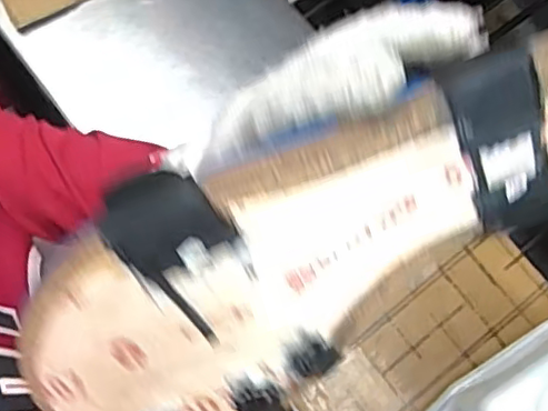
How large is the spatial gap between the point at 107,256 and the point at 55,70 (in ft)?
1.668

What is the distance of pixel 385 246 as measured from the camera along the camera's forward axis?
20.9cm

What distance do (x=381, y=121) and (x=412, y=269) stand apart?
53 mm

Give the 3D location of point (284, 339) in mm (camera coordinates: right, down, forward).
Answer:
(3, 41, 206)

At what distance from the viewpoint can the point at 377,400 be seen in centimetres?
54.7

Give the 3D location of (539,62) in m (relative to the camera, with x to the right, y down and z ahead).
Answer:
(0.081, -0.043, 0.206)

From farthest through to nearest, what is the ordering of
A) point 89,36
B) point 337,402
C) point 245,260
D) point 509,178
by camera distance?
point 89,36, point 337,402, point 509,178, point 245,260

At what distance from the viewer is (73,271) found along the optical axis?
19.8cm

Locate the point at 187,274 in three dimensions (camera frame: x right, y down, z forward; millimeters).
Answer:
(-25, 20, 194)

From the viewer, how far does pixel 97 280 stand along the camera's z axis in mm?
199

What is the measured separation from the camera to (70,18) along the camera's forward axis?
2.102 ft

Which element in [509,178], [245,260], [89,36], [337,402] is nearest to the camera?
[245,260]

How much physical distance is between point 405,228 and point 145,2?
1.681 ft

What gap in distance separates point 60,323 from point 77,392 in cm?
2.9

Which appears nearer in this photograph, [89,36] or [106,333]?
[106,333]

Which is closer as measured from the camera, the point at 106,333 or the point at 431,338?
the point at 106,333

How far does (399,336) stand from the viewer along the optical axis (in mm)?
562

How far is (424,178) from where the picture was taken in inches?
8.16

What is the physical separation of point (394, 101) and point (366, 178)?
0.024 metres

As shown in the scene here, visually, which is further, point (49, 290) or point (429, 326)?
point (429, 326)

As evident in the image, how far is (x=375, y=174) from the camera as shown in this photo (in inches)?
7.88

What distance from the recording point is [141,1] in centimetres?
65.0

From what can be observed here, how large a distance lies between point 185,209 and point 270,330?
46 millimetres
